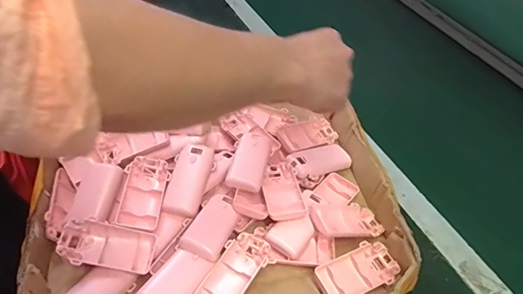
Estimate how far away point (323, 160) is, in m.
0.54
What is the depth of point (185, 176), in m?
0.49
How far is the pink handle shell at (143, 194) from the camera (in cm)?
47.3
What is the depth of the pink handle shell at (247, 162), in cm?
52.1
